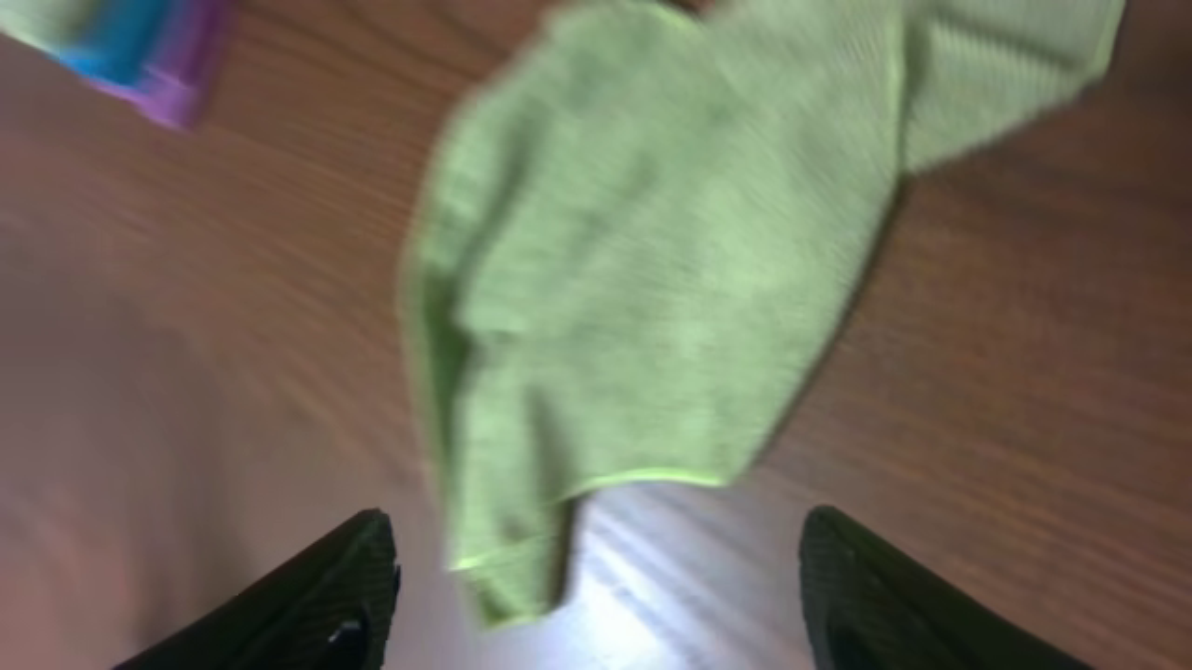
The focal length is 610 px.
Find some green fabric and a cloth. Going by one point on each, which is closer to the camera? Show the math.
Green fabric: at (673, 166), depth ≈ 23.2 cm
Cloth: at (40, 30), depth ≈ 32.5 cm
Comparison: 23.2 < 32.5
Closer to the camera: green fabric
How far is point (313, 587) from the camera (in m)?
0.069
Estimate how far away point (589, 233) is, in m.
0.250
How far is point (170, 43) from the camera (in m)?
0.369
